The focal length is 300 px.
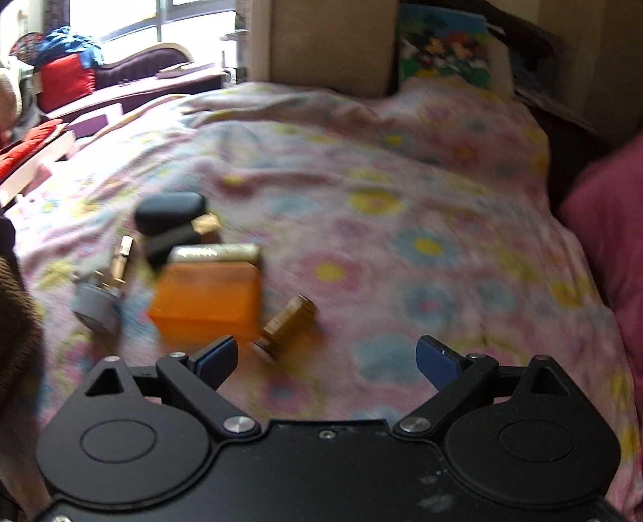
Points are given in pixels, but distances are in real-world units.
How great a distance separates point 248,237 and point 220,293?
0.086 m

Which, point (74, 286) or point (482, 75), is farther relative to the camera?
point (482, 75)

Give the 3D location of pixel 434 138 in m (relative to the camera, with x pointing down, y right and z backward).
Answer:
(-0.226, 0.185, -0.474)

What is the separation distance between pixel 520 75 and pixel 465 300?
3.187 feet

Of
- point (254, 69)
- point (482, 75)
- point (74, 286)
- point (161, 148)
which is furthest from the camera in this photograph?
point (254, 69)

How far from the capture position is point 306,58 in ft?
2.242

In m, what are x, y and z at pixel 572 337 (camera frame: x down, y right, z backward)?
(0.070, 0.241, -0.220)

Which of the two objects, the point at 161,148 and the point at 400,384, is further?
the point at 161,148

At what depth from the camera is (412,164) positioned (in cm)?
44.2

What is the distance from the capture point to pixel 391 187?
1.118ft

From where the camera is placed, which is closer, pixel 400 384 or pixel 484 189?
pixel 400 384

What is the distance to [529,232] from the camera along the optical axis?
339 mm

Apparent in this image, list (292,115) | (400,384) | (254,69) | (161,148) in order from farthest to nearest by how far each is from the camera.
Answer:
(254,69) → (292,115) → (161,148) → (400,384)

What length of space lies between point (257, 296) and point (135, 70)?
1.941m

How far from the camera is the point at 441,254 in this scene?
0.274 meters

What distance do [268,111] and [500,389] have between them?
0.602 meters

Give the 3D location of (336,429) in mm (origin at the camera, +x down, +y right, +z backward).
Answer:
(34, 1, -56)

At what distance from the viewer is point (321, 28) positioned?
24.20 inches

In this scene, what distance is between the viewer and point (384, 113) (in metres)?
0.518

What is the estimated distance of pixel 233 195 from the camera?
33.3 centimetres

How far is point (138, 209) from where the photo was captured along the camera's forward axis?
0.275 meters

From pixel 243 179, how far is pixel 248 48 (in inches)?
24.68

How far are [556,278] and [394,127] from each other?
37.5 cm
